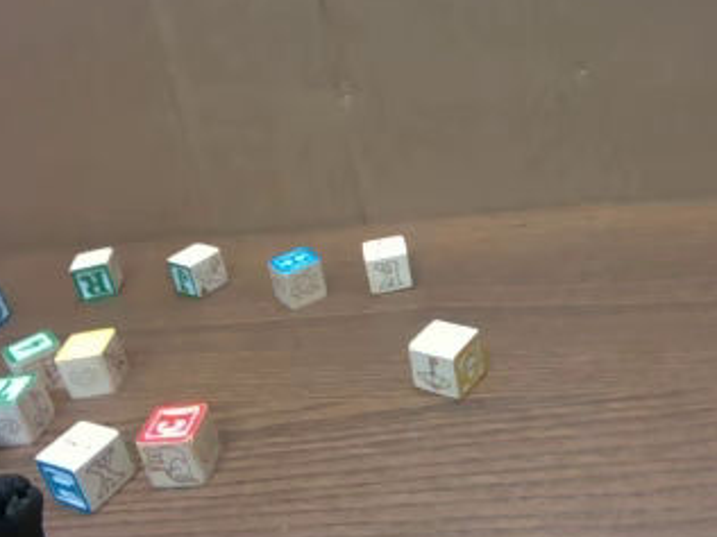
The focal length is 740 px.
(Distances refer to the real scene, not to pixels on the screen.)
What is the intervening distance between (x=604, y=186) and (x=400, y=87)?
0.19 meters

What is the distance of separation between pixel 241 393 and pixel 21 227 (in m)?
0.41

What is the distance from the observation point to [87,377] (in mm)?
479

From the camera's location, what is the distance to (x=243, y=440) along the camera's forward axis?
0.41 meters

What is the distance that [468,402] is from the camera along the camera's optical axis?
401 millimetres

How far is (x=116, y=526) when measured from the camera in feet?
1.23

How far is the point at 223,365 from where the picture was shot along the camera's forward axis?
0.49m

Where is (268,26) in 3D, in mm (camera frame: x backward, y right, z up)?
(-592, -70, 194)

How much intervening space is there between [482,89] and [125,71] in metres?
0.30

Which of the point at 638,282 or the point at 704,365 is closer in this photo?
the point at 704,365

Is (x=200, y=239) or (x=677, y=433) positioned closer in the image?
(x=677, y=433)

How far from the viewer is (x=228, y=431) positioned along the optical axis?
1.388 ft

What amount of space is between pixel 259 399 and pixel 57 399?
0.458 ft

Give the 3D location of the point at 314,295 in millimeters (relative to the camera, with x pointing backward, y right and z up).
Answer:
(-540, -31, -19)

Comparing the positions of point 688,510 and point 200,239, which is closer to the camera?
point 688,510

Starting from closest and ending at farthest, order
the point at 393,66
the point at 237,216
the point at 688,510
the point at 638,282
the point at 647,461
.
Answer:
1. the point at 688,510
2. the point at 647,461
3. the point at 638,282
4. the point at 393,66
5. the point at 237,216

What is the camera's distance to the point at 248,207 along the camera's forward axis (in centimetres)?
67.9

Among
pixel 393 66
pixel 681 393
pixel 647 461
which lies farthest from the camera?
pixel 393 66

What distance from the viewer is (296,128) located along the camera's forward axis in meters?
0.63

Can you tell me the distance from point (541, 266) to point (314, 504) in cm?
25.0

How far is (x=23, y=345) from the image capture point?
493mm

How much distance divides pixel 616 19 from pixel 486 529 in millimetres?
389

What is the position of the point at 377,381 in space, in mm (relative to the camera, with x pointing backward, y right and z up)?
(-436, 12, -66)
